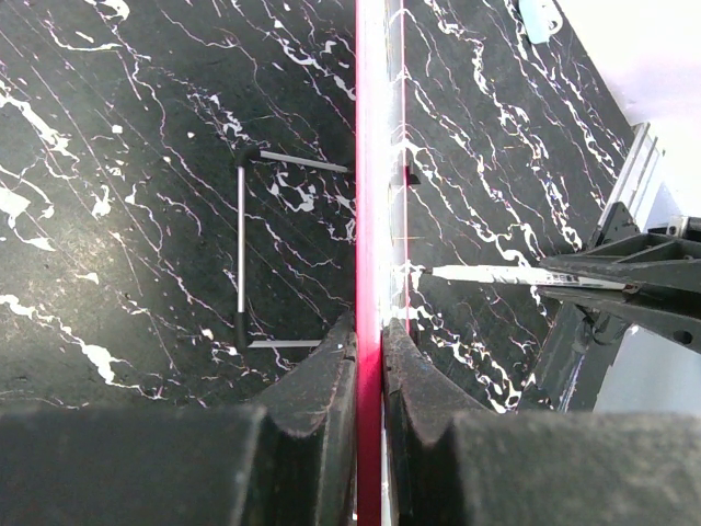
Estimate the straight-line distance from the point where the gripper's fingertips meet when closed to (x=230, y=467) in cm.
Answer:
11.7

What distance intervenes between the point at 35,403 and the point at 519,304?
0.448 metres

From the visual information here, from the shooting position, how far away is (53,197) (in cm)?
30.3

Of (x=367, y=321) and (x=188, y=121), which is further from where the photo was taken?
(x=188, y=121)

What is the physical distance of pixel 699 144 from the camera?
0.723 meters

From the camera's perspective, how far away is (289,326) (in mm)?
375

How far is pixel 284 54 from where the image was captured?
1.332 feet

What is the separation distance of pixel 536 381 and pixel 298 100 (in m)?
0.391

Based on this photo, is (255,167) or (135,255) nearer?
(135,255)

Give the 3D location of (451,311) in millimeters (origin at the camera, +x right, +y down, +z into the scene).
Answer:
(102, 49, 468)

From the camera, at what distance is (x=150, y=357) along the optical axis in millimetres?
319

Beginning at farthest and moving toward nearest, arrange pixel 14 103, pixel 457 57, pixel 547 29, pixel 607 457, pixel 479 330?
pixel 547 29 → pixel 457 57 → pixel 479 330 → pixel 14 103 → pixel 607 457

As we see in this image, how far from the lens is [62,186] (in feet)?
1.005

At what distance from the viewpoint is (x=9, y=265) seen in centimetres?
28.6

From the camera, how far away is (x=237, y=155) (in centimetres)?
37.1

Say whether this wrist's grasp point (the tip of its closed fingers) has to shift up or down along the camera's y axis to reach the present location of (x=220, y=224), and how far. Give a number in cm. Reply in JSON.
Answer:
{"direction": "up", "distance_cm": 4.8}

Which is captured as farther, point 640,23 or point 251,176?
point 640,23

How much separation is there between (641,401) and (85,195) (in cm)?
70.8

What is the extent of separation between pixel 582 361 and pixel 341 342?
0.553m

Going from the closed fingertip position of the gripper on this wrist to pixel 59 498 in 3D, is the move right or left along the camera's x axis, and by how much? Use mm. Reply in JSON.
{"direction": "left", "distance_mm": 25}

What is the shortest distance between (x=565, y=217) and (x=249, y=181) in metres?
0.419

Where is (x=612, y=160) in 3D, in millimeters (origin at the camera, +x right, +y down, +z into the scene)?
(392, -153, 682)

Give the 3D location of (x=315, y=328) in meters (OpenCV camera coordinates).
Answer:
(-0.027, 0.053, 0.386)

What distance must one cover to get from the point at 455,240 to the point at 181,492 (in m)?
0.469

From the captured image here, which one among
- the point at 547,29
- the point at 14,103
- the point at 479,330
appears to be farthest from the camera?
the point at 547,29

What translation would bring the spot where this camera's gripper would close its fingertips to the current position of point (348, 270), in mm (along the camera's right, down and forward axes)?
(-7, -13, 261)

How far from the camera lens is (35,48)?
309 millimetres
